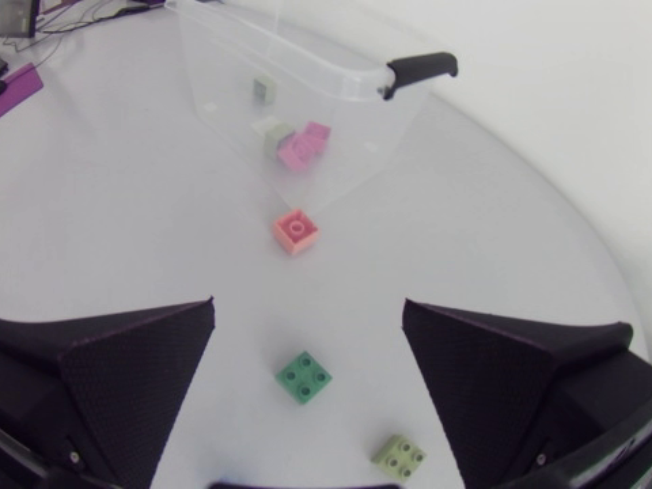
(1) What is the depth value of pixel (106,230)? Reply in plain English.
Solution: 26.0 cm from the camera.
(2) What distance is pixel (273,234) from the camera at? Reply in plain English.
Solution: Roughly 30.2 cm.
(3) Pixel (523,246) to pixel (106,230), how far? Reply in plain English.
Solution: About 51.8 cm.
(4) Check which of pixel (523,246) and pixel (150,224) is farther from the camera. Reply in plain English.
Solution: Pixel (523,246) sits farther back.
